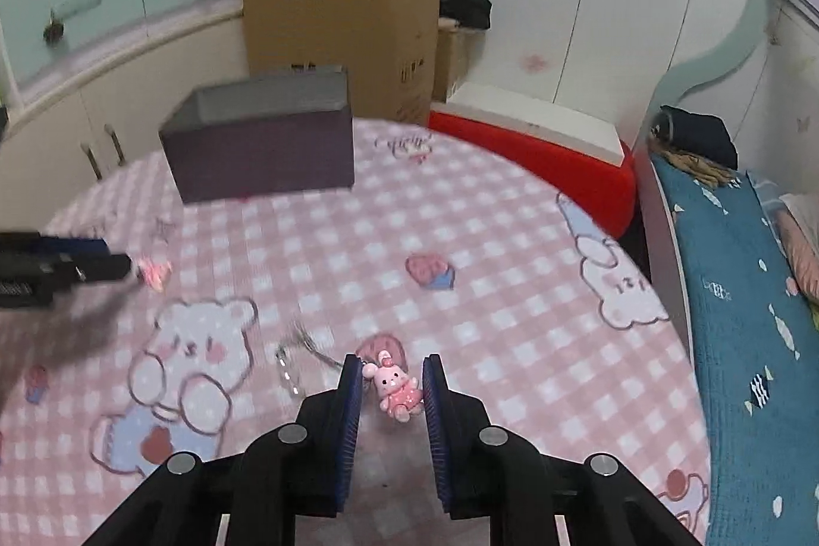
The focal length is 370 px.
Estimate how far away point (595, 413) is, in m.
0.160
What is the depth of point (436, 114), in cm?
115.5
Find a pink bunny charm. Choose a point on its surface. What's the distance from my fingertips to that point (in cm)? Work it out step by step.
Where the fingertips would meet: pixel (396, 375), depth ≈ 12.9 cm
Pink bunny charm: pixel (399, 394), depth ≈ 13.1 cm
Forward = object depth - fingertip depth = 13.1 - 12.9 = 0.2 cm
Right of the fingertips ≈ 0.1 cm
Down from the fingertips ≈ 0.8 cm
Straight-line distance = √(forward² + right² + down²) = √(0.2² + 0.1² + 0.8²) = 0.8 cm
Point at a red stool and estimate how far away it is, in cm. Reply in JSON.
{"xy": [601, 187], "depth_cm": 106.5}
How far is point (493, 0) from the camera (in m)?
1.068
